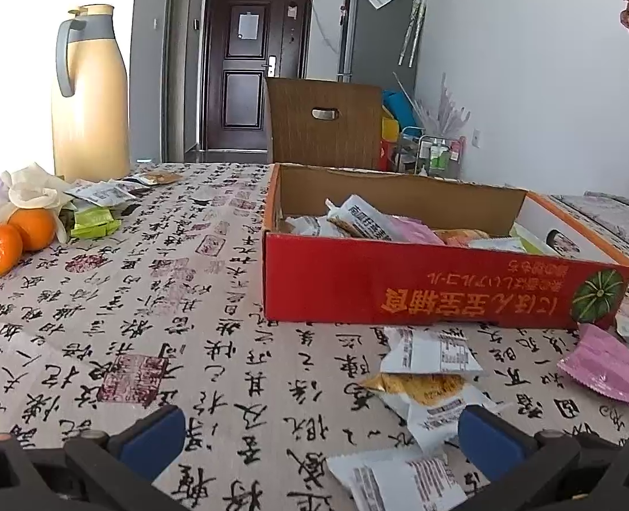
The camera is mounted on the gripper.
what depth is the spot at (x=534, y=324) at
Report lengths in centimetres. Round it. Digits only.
33
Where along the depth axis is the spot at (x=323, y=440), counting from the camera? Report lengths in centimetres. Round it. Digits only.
21
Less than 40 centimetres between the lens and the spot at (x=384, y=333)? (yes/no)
yes
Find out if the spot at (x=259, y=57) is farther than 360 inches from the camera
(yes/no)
no
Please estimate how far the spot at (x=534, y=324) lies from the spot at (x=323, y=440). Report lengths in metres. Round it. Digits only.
0.22
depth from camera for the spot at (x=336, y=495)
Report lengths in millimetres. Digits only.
179
